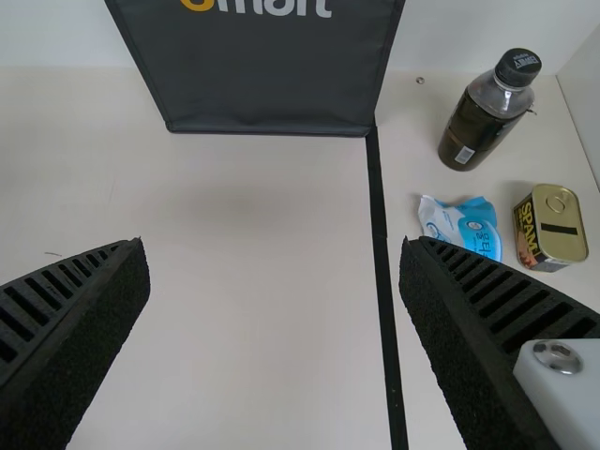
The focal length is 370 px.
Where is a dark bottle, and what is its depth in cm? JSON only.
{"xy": [483, 116], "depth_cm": 41.6}
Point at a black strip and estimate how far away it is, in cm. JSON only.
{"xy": [382, 254], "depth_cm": 46.1}
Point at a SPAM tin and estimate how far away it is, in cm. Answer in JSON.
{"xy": [550, 228], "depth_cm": 42.8}
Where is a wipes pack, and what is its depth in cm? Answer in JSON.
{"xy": [464, 226], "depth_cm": 41.1}
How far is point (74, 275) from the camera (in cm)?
8.9
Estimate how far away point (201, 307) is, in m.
0.430
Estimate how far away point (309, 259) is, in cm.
45.7
